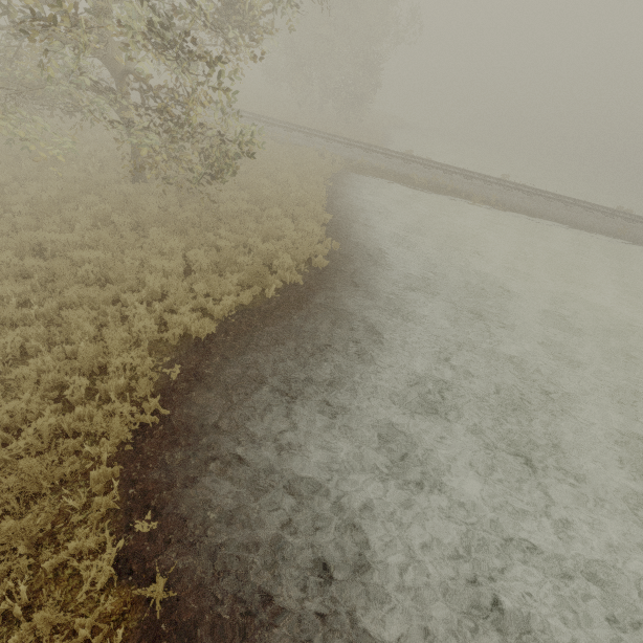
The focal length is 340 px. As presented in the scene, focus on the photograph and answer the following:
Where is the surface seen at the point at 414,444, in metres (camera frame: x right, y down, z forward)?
(1.87, 2.47, 6.78)

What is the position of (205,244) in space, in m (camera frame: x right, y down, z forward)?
(-3.51, -2.34, 10.14)

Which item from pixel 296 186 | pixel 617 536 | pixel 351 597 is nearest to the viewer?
pixel 351 597

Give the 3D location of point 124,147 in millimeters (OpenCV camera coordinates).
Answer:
(-8596, -7606, 14516)

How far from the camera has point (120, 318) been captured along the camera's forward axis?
753cm

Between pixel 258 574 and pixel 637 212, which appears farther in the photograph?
pixel 637 212

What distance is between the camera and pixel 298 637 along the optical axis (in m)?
4.22

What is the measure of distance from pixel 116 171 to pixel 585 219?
26792 mm

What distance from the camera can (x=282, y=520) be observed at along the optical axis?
204 inches

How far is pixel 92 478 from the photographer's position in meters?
4.80

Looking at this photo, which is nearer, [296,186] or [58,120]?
[296,186]

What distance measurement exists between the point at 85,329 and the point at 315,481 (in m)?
5.25

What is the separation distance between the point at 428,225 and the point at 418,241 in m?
2.57

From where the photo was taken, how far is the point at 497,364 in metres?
9.36

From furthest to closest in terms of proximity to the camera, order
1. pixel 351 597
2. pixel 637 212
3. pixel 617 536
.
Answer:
pixel 637 212 → pixel 617 536 → pixel 351 597

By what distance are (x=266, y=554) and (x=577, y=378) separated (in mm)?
9745

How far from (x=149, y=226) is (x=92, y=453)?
24.9ft

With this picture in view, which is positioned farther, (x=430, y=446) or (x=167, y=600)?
(x=430, y=446)

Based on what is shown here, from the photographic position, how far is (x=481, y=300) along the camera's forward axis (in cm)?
1202

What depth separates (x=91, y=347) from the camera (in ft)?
19.9

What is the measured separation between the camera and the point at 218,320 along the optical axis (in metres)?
8.13

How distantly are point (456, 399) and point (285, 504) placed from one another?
185 inches
